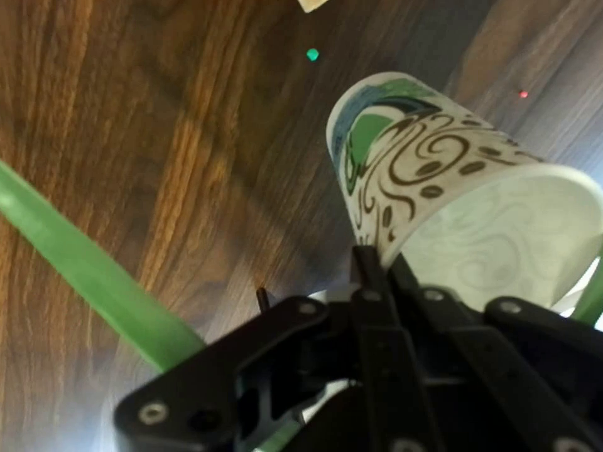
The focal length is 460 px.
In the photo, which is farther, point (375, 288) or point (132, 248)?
point (132, 248)

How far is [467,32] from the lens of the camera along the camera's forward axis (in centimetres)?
25.1

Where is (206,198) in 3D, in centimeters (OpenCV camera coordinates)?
(-5.8, -1.7, 28.1)

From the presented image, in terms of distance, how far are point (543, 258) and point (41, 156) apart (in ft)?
0.784

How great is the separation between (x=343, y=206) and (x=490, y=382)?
0.233 meters

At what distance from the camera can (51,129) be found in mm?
226

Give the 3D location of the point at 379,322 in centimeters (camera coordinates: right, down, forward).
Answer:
(1.8, 2.3, 11.0)

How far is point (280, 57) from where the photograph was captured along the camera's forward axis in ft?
0.768

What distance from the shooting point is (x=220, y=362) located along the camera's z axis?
0.097m

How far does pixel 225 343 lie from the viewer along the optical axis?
104 mm

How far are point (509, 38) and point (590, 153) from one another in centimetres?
13.4

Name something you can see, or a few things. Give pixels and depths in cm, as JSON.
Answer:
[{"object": "cup", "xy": [419, 163], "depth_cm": 15.9}]

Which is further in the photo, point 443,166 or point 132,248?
point 132,248

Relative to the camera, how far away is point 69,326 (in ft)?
1.055

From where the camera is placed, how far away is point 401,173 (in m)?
0.162

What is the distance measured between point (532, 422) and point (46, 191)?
252 mm

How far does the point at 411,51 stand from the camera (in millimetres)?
250

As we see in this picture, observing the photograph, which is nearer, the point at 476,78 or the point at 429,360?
the point at 429,360
